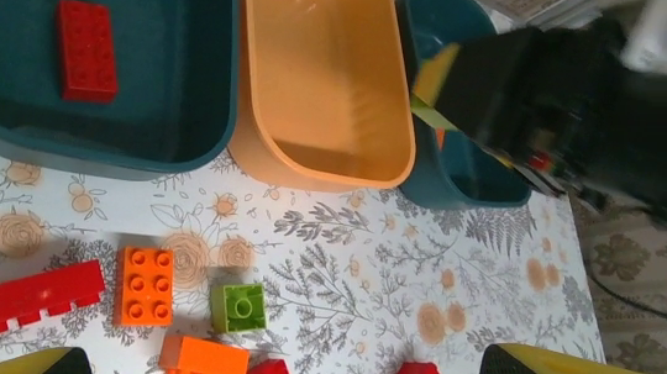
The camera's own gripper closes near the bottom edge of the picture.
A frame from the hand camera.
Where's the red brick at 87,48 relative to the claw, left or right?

Left.

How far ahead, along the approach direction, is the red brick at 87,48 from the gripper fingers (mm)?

251 millimetres along the approach axis.

